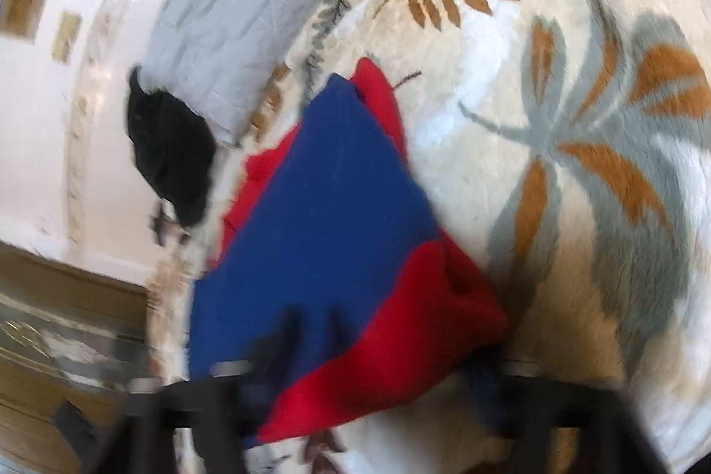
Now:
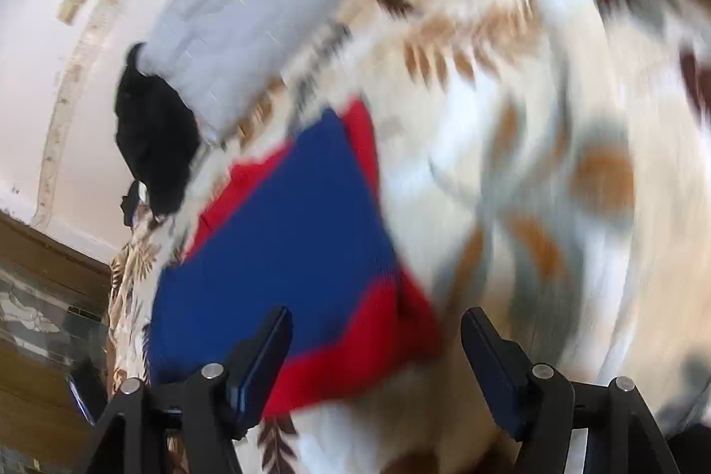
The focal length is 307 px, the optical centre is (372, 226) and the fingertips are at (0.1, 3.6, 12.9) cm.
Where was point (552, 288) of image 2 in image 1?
[644, 225]
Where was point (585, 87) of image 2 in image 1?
out of view
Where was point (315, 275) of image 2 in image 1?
[343, 259]
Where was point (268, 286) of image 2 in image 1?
[294, 280]
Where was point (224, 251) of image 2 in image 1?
[248, 250]
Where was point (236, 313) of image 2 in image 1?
[265, 316]
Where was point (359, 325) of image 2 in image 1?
[399, 307]
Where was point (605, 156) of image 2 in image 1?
[669, 56]
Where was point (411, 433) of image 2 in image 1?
[480, 442]
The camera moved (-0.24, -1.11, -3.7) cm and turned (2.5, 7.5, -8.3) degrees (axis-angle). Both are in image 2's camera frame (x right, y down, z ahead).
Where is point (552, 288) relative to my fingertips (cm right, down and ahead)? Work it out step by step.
Match in image 1: (644, 225)
Lens distortion: too large to triangulate
Depth ~ 11.8 cm
Right of the camera ~ 8.0 cm
Down from the camera ~ 2.7 cm
From the fingertips = (right, down, depth) - fingertips = (8.0, 2.7, 11.8) - (0.1, 3.6, 12.9) = (7.9, -0.9, -1.1) cm
Between the fingers? no
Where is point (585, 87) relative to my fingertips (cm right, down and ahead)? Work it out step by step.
Match in image 1: out of view, so can't triangulate
Depth ~ 13.2 cm
Right of the camera ~ 12.3 cm
Down from the camera ~ -8.1 cm
From the fingertips = (right, down, depth) - fingertips = (12.3, -8.1, 13.2) - (0.1, 3.6, 12.9) = (12.2, -11.7, 0.3) cm
Between the fingers? no
